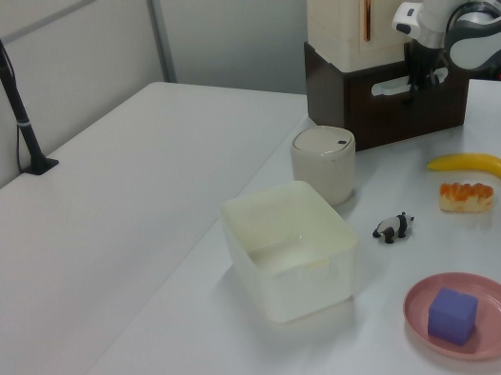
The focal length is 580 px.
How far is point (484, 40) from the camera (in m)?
1.04
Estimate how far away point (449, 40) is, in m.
1.09
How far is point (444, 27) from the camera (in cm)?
116.3
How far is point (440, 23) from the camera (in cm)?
115.6
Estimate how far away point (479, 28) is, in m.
1.04
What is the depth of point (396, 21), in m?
1.21
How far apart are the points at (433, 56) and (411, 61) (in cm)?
8.6
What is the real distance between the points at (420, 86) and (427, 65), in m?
0.07
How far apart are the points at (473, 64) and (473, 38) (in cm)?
5.1
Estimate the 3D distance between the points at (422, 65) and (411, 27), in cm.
11.9
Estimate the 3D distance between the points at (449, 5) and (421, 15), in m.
0.08
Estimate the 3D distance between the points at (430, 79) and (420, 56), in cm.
6.4
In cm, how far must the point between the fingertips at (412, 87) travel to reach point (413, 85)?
2.9
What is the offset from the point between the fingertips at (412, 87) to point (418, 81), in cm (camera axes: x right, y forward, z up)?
0.4, -5.1, 0.1
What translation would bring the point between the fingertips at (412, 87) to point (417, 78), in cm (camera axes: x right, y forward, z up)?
-0.1, -6.2, 0.5
